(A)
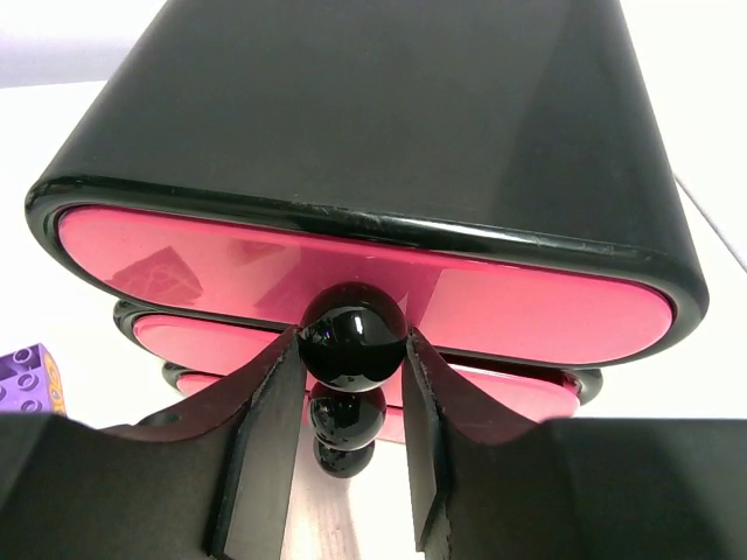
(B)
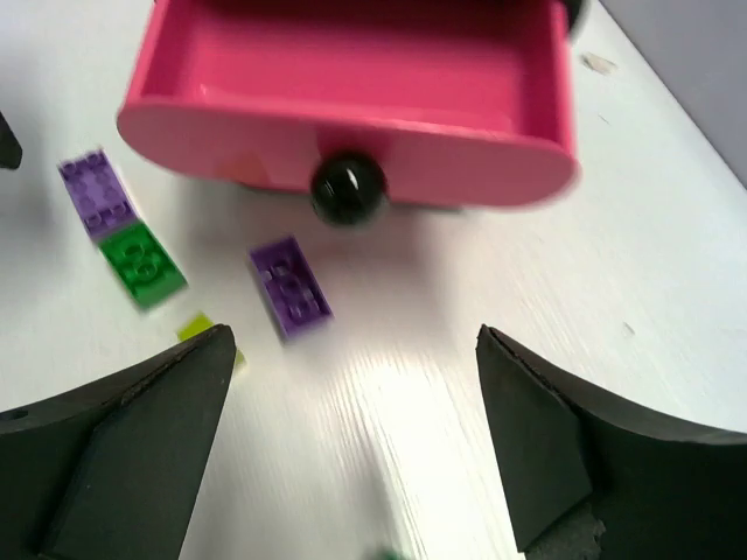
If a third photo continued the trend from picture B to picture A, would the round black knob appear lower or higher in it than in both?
Lower.

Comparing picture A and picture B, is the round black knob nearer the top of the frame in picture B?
Yes.

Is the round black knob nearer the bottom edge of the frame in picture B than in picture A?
No.

